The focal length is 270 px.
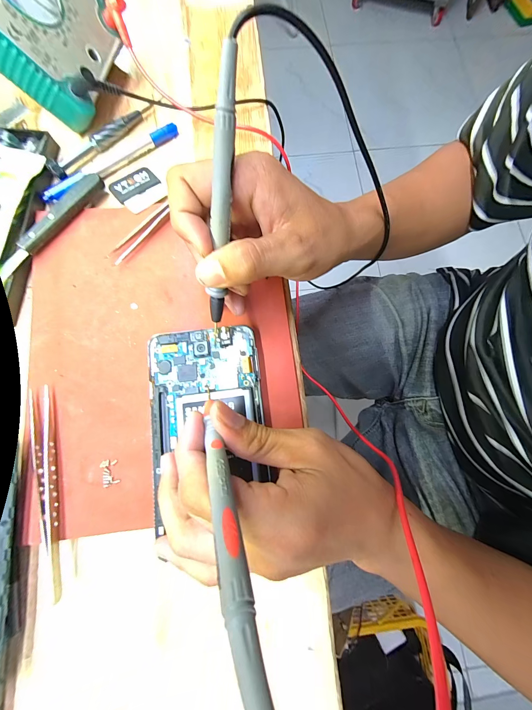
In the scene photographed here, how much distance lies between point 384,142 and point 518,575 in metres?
2.026

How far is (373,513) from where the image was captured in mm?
141

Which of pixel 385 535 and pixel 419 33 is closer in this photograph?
pixel 385 535

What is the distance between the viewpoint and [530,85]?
206mm

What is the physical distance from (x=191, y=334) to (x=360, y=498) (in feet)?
0.491

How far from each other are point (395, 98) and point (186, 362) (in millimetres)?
2028

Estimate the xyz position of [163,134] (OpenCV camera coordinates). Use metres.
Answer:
(-0.093, -0.201, 0.245)

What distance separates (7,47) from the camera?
0.189 metres

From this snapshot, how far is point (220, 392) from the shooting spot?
188 mm

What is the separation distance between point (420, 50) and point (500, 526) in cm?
209.7

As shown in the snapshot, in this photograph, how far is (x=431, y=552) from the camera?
15.2cm

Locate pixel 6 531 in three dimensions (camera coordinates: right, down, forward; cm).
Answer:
(-15.9, 10.8, 16.5)

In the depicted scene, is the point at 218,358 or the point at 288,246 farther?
the point at 218,358

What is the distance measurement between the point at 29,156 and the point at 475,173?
40.1cm

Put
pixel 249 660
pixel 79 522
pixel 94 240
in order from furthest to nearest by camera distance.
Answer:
pixel 94 240 > pixel 79 522 > pixel 249 660

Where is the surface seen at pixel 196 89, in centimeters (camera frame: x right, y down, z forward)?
(-6.8, -26.1, 26.4)

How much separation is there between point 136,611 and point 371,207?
39.3 centimetres

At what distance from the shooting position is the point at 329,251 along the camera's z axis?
16.5cm

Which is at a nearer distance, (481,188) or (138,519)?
(138,519)

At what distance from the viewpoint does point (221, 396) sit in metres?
0.186

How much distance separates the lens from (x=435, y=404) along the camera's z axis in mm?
322

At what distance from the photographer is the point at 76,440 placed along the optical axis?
0.186 m

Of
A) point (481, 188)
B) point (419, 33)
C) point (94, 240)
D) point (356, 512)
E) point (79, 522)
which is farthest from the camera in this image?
point (419, 33)
